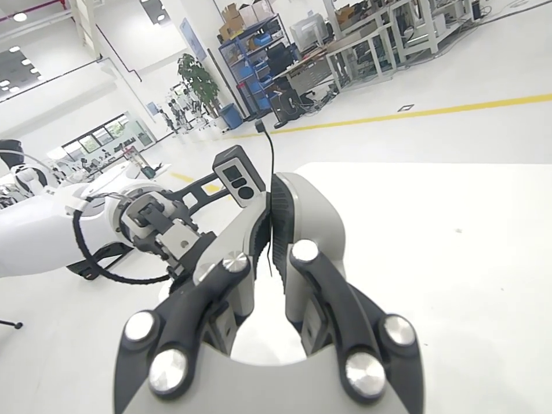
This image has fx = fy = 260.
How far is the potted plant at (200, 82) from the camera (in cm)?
514.5
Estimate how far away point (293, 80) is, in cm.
403.2
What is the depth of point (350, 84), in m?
4.062
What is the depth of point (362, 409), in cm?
5.5
